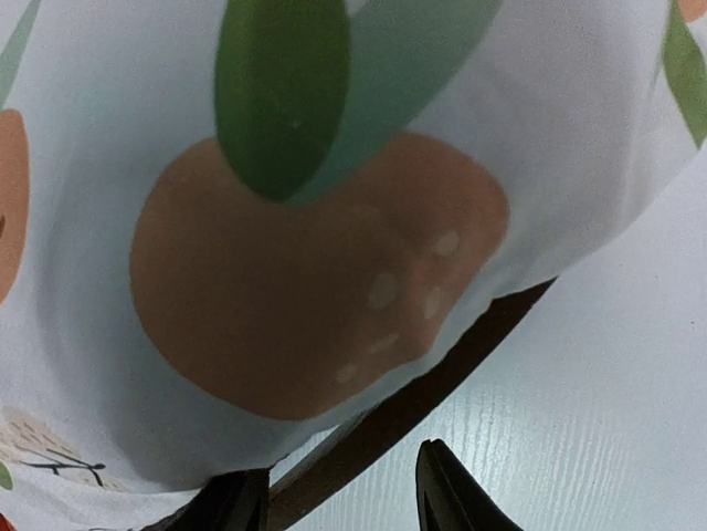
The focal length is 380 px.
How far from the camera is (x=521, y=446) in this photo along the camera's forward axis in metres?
0.17

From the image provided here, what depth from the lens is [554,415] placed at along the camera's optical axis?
16.5 cm

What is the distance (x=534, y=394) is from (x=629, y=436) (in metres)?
0.07

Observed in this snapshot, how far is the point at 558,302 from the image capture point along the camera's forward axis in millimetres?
168

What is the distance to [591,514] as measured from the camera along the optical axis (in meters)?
0.15

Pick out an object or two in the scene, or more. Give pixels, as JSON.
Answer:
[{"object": "rail", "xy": [442, 383]}]

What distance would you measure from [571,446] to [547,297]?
8.3 centimetres

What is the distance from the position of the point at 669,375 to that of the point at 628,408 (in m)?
0.03

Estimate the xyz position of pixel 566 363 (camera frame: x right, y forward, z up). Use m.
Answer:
(0.111, 0.165, -0.049)

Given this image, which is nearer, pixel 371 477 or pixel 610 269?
pixel 610 269

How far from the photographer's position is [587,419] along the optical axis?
0.523ft

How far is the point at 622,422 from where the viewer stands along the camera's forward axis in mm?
153

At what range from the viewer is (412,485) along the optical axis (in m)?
0.19

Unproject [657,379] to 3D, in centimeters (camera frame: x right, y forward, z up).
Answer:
(16.5, 14.8, -6.0)

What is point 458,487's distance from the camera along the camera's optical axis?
0.07 m

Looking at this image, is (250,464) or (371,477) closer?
(250,464)
